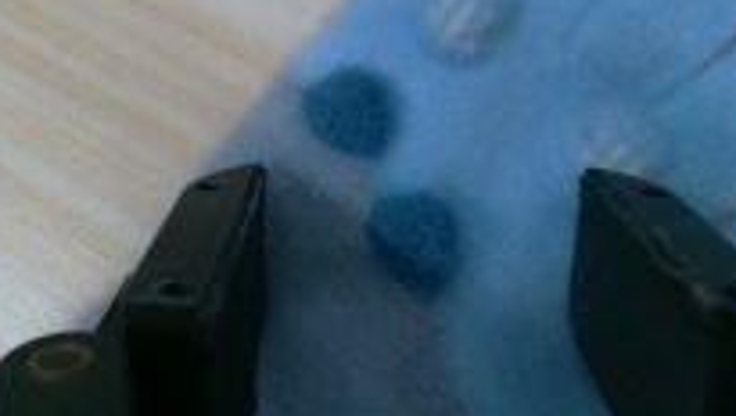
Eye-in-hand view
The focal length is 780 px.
> What distance separates the spot at pixel 533,260 from the spot at pixel 497,87 in cm?
approximately 2.7 cm
> So how far away from us is the spot at pixel 518,95 in this picture in cm?
approximately 10.5 cm
> Give me the depth of the spot at pixel 533,260. [cm]
approximately 9.0 cm
> Is it the case that the spot at pixel 292,295 lies farther from the camera than the spot at pixel 34,216? Reply YES or NO.
NO
> distance camera the spot at pixel 188,245
[cm]
approximately 7.6 cm
> What distance separates the spot at pixel 497,87 from the camera in cm?
approximately 10.5 cm
> Compute the depth of the spot at pixel 120,102 in camera coordinates. [cm]
approximately 11.8 cm
